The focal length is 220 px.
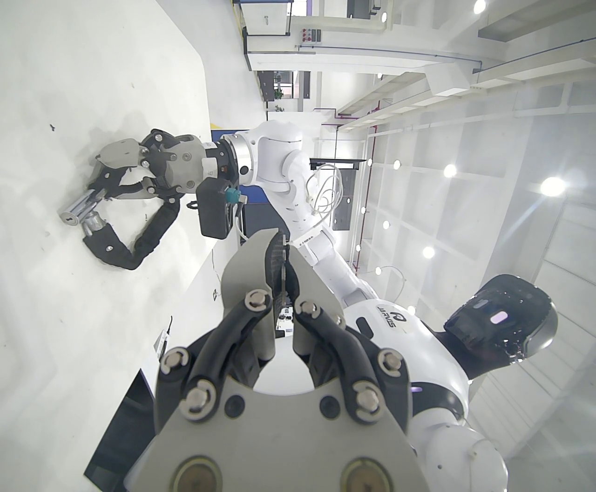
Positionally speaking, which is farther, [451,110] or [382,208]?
[382,208]

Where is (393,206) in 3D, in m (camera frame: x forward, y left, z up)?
(5.607, -2.765, 1.100)

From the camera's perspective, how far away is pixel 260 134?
0.33 meters

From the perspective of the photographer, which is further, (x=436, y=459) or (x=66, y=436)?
(x=436, y=459)

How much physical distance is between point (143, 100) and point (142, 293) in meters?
0.33

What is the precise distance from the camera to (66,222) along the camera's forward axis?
217 mm

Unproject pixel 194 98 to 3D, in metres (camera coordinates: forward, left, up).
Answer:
(0.612, 0.256, 0.430)

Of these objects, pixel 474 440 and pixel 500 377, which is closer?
pixel 474 440

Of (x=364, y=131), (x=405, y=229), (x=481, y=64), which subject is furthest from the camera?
(x=364, y=131)

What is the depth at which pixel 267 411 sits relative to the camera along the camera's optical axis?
5.8 cm

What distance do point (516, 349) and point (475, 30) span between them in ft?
16.86

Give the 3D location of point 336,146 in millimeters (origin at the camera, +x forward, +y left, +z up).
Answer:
(6966, -1639, 3264)

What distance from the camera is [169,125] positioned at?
46.2cm

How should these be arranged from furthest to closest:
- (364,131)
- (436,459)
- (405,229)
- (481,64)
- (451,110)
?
(364,131)
(405,229)
(451,110)
(481,64)
(436,459)

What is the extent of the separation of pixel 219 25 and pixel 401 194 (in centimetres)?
480.3

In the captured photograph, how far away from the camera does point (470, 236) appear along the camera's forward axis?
3.56 metres

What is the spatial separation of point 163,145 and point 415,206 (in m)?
5.58

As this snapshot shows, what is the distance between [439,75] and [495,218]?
2.62 metres

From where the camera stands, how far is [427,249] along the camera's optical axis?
4458 mm

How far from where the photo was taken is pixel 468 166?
3.56 metres

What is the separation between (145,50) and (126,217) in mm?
305

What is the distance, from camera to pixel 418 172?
4.71 meters

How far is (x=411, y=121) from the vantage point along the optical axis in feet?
16.06
